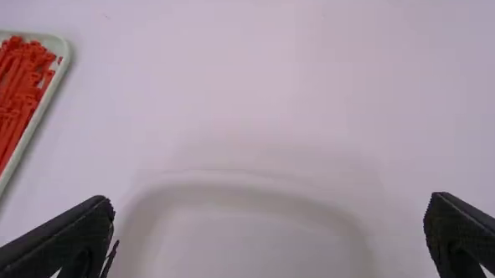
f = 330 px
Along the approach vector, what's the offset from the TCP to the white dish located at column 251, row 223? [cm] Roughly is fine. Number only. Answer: 12
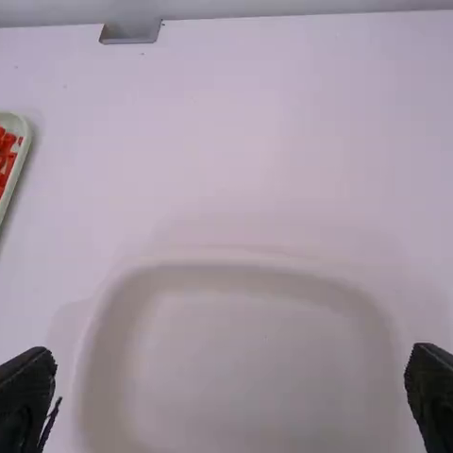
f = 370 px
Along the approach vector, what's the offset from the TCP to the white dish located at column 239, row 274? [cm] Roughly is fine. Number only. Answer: 14
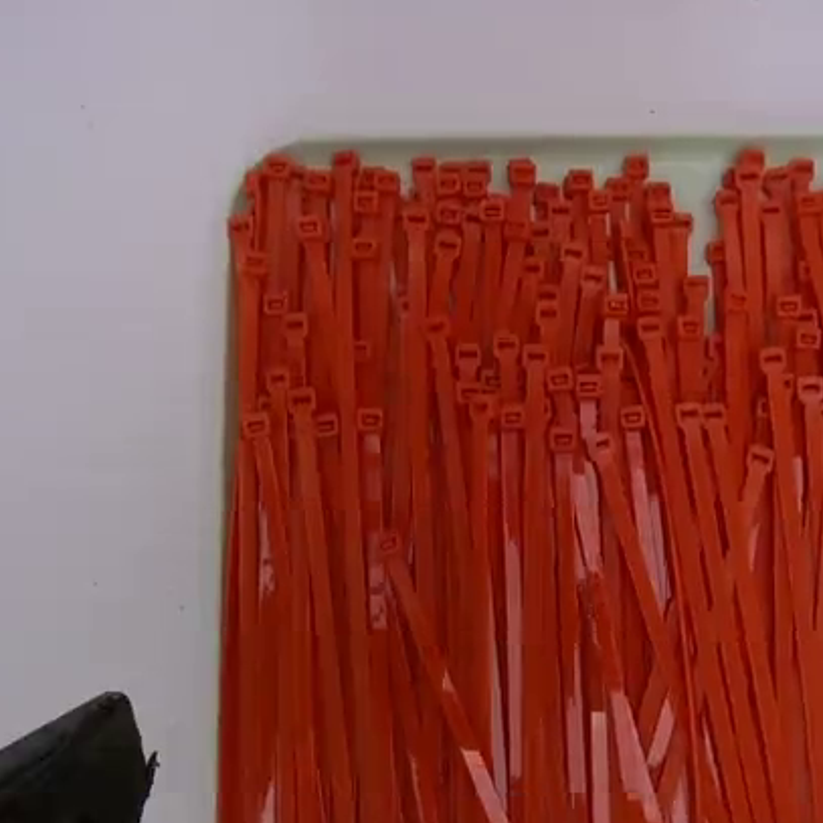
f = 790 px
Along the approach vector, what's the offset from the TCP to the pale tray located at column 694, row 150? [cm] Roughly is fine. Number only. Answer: 25
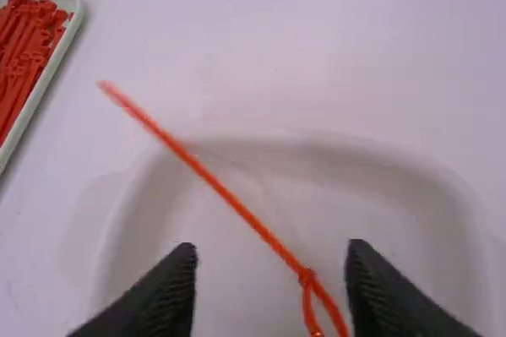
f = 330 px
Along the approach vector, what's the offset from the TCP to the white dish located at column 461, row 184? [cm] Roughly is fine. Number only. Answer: 10
